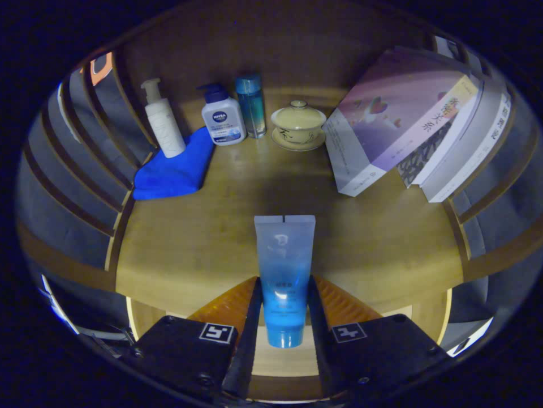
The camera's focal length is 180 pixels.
The range from the camera to the wooden countertop seen at column 192, row 243 is 0.21 m.
In this photo, of the translucent blue tube seen at column 284, row 272 and the white pump bottle seen at column 163, row 120, the more distant one is the white pump bottle.
The camera is separated from the blue cap seen at column 215, row 94 by 0.20 m.
In this image, the depth of the saucer seen at column 299, row 147 is roughly 0.26 m.
